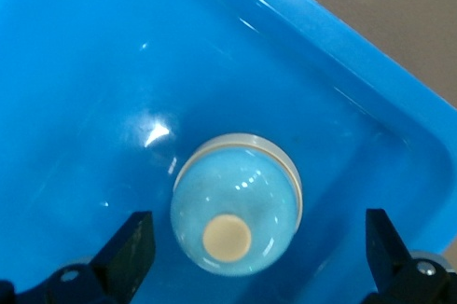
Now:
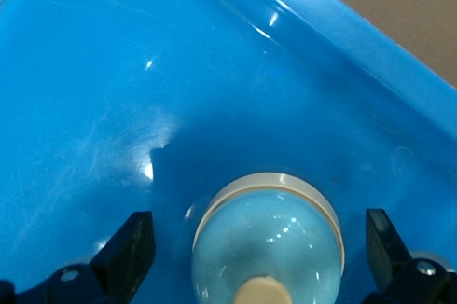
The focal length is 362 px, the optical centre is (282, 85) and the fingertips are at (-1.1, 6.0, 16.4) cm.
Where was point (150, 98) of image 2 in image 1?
[141, 71]
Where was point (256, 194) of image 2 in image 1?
[227, 150]
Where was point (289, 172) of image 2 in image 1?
[257, 133]
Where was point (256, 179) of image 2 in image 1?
[229, 138]
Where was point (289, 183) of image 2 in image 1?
[257, 142]
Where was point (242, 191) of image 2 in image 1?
[216, 147]
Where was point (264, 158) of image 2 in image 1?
[237, 122]
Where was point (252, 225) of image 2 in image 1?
[222, 175]
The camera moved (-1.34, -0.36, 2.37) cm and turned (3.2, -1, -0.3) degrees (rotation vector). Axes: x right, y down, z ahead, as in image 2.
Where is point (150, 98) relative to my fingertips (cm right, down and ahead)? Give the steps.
In image 1: (141, 71)
Lens distortion: small
With the camera's turn undone = (141, 71) rotated by (-3.2, 1, 0.3) degrees = (148, 91)
Shift in y = 91 − 98 = -7 px, too small to triangulate
Depth by eye ≈ 16.2 cm
Right of the camera = (x − centre x) × depth / focal length = (150 − 282) × 16.2 / 362 = -5.9 cm
Down from the camera = (y − centre y) × depth / focal length = (98 − 85) × 16.2 / 362 = 0.6 cm
From the fingertips = (right, down, depth) − fingertips = (-5.9, 0.6, 16.2) − (-1.1, 6.0, 16.4) = (-4.8, -5.4, -0.2) cm
Between the fingers? no
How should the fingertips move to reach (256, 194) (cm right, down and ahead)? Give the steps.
In image 1: (227, 150)
Lens distortion: small
With the camera's turn undone = (227, 150) rotated by (-3.2, 1, 0.3) degrees = (232, 171)
Shift in x = 232 − 256 = -24 px
Pixels from centre = 232 − 282 = -50 px
Depth = (focal length × move right − pixels from centre × move ahead) / shift = (362 × (-1.34) − (-50) × 2.37) / (-24) = (-485.08 − (-118.5)) / (-24) = -366.58 / (-24) = 15.3 cm
Right of the camera = (x − centre x) × depth / focal length = (256 − 282) × 15.3 / 362 = -1.1 cm
Down from the camera = (y − centre y) × depth / focal length = (194 − 85) × 15.3 / 362 = 4.6 cm
From the fingertips = (right, down, depth) − fingertips = (-1.1, 4.6, 15.3) − (-1.1, 6.0, 16.4) = (0.0, -1.4, -1.1) cm
Between the fingers? maybe
